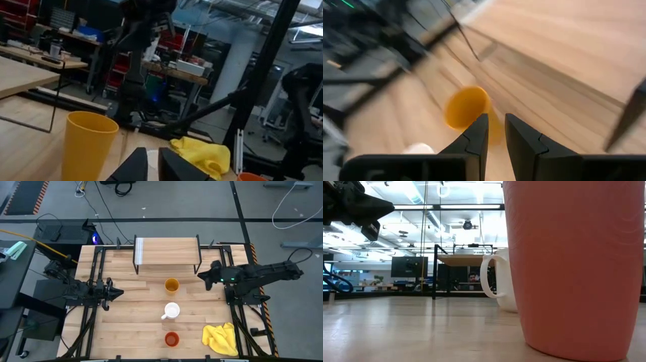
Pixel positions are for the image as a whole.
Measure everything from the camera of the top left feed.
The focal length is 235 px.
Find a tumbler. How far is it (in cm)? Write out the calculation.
Location: (87, 150)
Edges: (63, 150), (107, 155)
Apparent size = sqrt((107 - 63)^2 + (155 - 150)^2) = 44 px
Physical size ≈ 7.1 cm
Distance from the camera = focal length * physical size / apparent size = 235 * 7.1 / 44 = 37.9 cm
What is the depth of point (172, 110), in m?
3.161
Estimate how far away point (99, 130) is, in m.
0.413
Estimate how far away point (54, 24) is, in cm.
431.8
